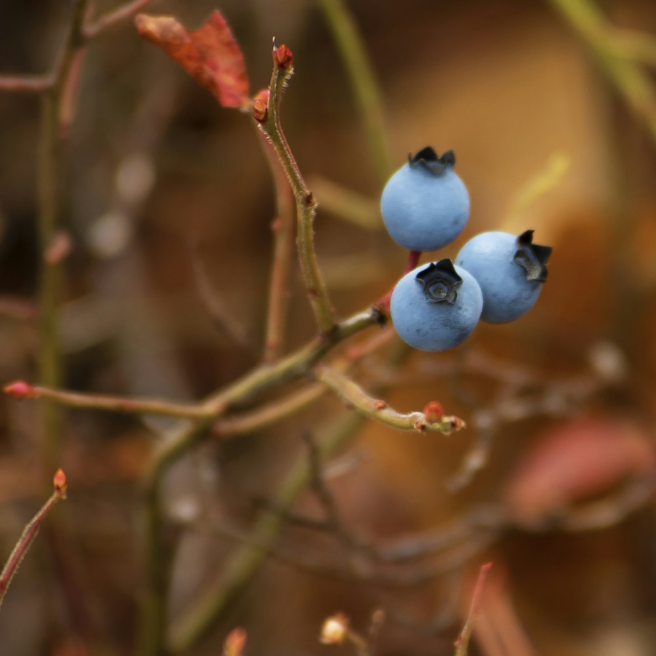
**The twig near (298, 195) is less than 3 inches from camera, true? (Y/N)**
N

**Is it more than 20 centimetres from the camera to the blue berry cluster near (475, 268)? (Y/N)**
N

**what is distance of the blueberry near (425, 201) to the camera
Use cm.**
From the lens, the blueberry near (425, 201) is about 11.2 centimetres away.

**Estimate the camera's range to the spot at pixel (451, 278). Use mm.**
The distance between the lens and the spot at pixel (451, 278) is 103 millimetres.

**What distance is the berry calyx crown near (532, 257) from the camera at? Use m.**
The z-distance from the camera to the berry calyx crown near (532, 257) is 0.110 metres.

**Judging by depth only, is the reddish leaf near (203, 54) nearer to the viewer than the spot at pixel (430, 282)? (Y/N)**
N

